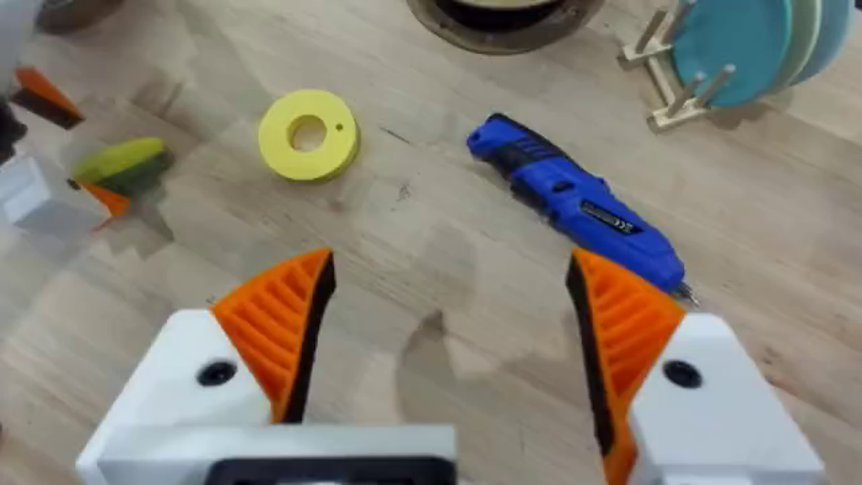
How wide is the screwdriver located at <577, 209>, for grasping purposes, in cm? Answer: 5.4
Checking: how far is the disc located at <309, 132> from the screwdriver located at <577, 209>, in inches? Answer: 9.9
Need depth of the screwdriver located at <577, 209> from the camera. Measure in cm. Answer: 38.9
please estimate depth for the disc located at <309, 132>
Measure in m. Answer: 0.457
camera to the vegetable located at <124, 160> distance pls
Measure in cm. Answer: 43.2
